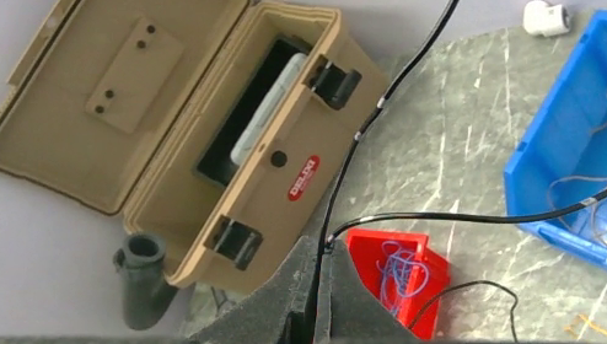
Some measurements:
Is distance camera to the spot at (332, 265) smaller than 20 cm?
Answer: Yes.
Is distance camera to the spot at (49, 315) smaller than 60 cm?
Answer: No.
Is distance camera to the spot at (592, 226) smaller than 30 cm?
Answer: No.
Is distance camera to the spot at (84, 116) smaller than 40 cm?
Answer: No.
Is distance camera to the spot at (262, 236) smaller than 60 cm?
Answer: No.
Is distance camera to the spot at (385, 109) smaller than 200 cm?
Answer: Yes.
